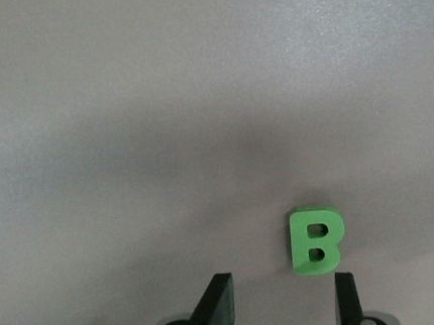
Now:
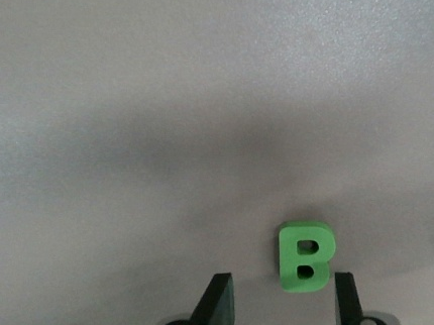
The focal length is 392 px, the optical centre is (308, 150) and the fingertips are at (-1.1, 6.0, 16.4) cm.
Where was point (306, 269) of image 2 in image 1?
[317, 251]
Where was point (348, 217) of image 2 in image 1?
[355, 200]
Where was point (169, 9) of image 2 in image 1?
[172, 8]
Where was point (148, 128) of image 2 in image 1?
[158, 124]
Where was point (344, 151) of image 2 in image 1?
[347, 136]
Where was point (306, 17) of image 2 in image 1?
[304, 9]
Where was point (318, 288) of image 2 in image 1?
[330, 269]
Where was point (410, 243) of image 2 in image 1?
[415, 222]
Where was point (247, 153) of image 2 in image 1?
[254, 143]
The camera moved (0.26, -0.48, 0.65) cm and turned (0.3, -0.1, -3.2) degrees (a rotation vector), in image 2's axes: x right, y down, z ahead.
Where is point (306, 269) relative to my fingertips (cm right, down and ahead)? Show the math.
Match in image 1: (317, 251)
Lens distortion: small
With the camera's turn undone = (317, 251) rotated by (-0.3, 0.1, 3.2) degrees = (312, 254)
Shift in y = 254 − 269 = -15 px
Pixels from centre = 254 − 150 = 104 px
Depth = (focal length × move down − pixels from centre × move ahead) ÷ shift = (392 × (-0.48) − 104 × 0.65) ÷ (-15) = (-188.16 − 67.6) ÷ (-15) = -255.76 ÷ (-15) = 17.1 cm
Right of the camera = (x − centre x) × depth ÷ focal length = (306 − 308) × 17.1 ÷ 392 = -0.1 cm
Down from the camera = (y − centre y) × depth ÷ focal length = (269 − 150) × 17.1 ÷ 392 = 5.2 cm
From the fingertips = (right, down, depth) − fingertips = (-0.1, 5.2, 17.1) − (-1.1, 6.0, 16.4) = (1.0, -0.8, 0.7) cm
Is that point where the fingertips would close? maybe
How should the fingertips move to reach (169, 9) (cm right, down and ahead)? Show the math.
Match in image 1: (172, 8)
Lens distortion: small
With the camera's turn undone = (172, 8) rotated by (-0.3, 0.1, 3.2) degrees = (181, 3)
Shift in x = 181 − 169 = 12 px
Pixels from centre = 181 − 308 = -127 px
Depth = (focal length × move right − pixels from centre × move ahead) ÷ shift = (392 × 0.26 − (-127) × 0.65) ÷ 12 = (101.92 − (-82.55)) ÷ 12 = 184.47 ÷ 12 = 15.4 cm
Right of the camera = (x − centre x) × depth ÷ focal length = (169 − 308) × 15.4 ÷ 392 = -5.5 cm
Down from the camera = (y − centre y) × depth ÷ focal length = (9 − 150) × 15.4 ÷ 392 = -5.5 cm
From the fingertips = (right, down, depth) − fingertips = (-5.5, -5.5, 15.4) − (-1.1, 6.0, 16.4) = (-4.4, -11.5, -1.0) cm
Is that point where the fingertips would close? no
